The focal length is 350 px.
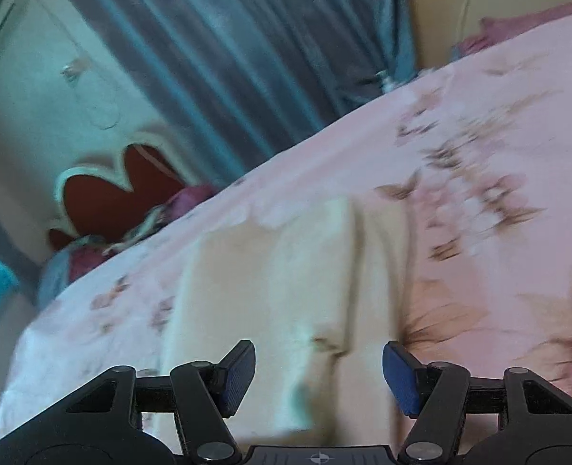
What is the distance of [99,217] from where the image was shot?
208.1 cm

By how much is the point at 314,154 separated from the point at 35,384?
73.9 cm

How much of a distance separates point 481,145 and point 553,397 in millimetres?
289

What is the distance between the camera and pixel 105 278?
27.48 inches

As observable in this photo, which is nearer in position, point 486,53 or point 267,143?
point 486,53

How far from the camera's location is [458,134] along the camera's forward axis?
327 millimetres

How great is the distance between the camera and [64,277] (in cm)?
181.6

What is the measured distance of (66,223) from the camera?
2.15 metres

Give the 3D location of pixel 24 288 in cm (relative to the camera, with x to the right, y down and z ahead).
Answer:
(-190.1, 34.3, 202.4)

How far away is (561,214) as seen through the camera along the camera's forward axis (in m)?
0.19

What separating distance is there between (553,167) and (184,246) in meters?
0.49

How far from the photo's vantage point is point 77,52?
151.0 centimetres

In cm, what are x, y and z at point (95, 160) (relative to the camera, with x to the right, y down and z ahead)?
(-114.0, -44.7, 188.3)

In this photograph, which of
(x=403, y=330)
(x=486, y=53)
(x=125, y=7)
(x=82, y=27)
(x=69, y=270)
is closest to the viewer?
(x=403, y=330)

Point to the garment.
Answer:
(282, 277)

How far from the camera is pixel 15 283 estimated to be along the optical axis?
2.01 meters

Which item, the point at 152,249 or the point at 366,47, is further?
the point at 366,47

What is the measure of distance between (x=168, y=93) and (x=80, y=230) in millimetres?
1221
